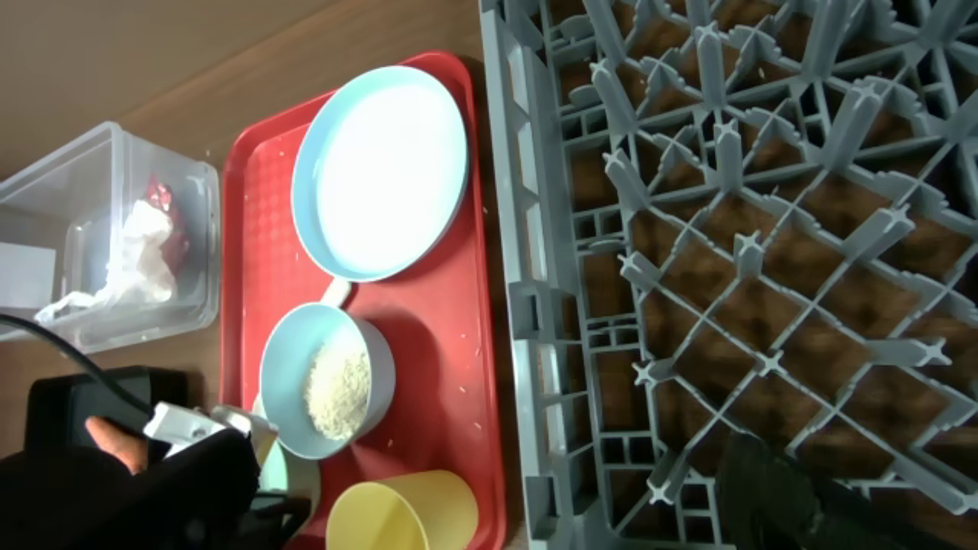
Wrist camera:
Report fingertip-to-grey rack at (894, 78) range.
30.9 cm

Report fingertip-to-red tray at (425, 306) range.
30.5 cm

